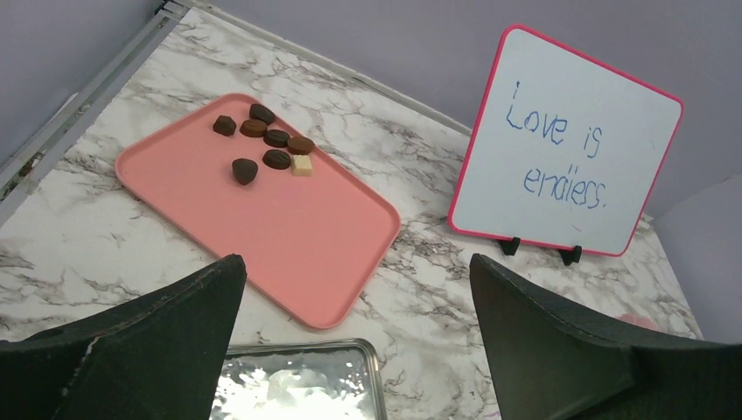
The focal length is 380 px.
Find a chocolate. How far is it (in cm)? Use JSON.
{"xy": [276, 159], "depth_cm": 49.5}
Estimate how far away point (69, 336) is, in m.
0.07
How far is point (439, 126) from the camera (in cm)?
74.3
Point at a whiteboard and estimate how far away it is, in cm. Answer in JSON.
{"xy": [576, 126], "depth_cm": 59.1}
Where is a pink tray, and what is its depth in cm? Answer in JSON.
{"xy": [310, 227], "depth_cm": 47.9}
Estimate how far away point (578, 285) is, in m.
0.67
